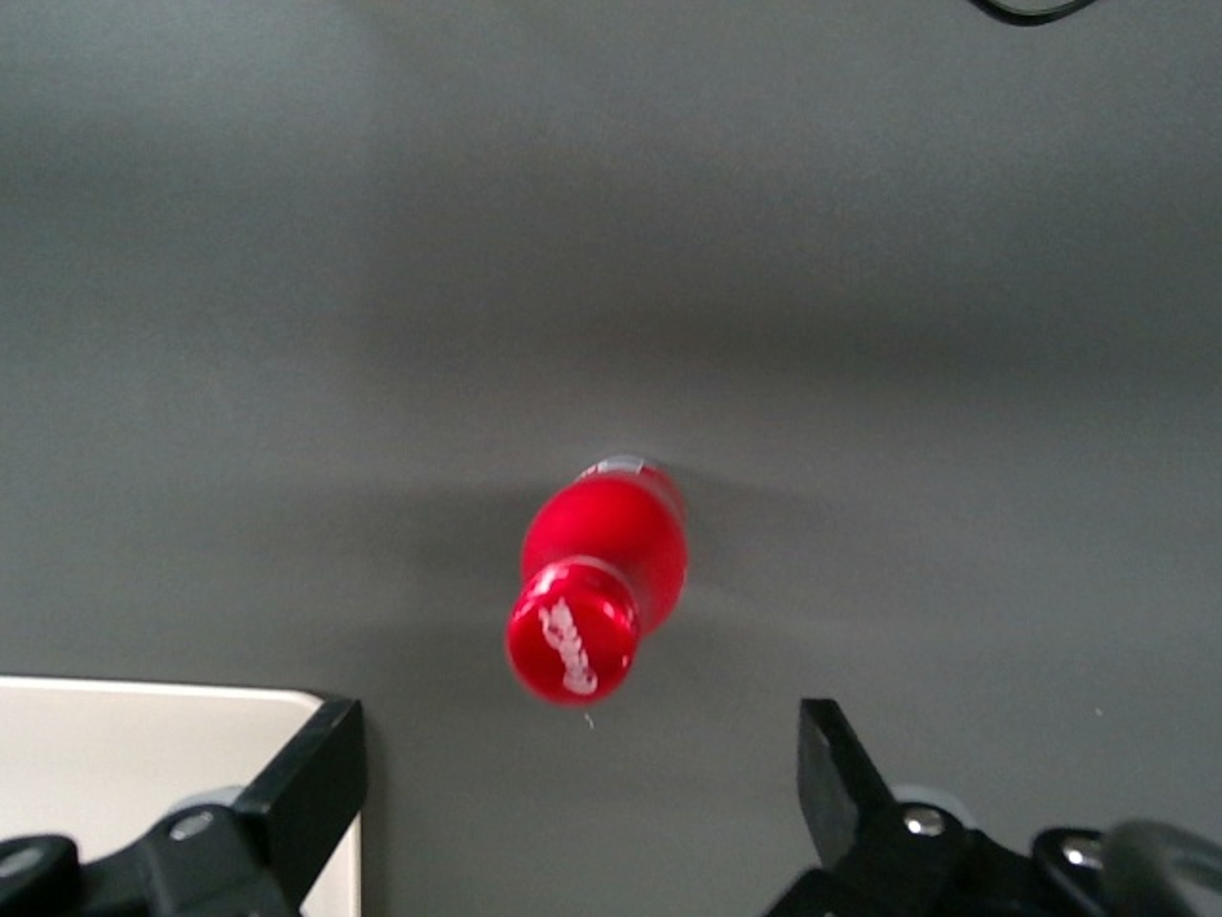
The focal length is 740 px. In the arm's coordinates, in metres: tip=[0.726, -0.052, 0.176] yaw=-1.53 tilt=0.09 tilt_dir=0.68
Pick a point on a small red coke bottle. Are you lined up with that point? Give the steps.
Small red coke bottle: pixel (604, 549)
Going straight down, the gripper lands at: (575, 705)
Gap right in the picture ≈ 0.005 m
Gap up in the picture ≈ 0.030 m
Picture right, in the arm's axes = (cos(yaw), sin(yaw)) = (cos(-1.53), sin(-1.53)) = (0.041, -0.999)
Picture up, in the arm's axes = (-sin(yaw), cos(yaw)) = (0.999, 0.041)
Move = gap right * picture right + gap up * picture up = 0.005 * (0.041, -0.999) + 0.030 * (0.999, 0.041) = (0.030, -0.004) m
New position = tip + move = (0.726, -0.052) + (0.030, -0.004) = (0.756, -0.056) m
Length of the move = sqrt(0.030^2 + (-0.004)^2) = 0.030 m
Lined up (within 0.02 m)? 0.030 >= 0.02, so no
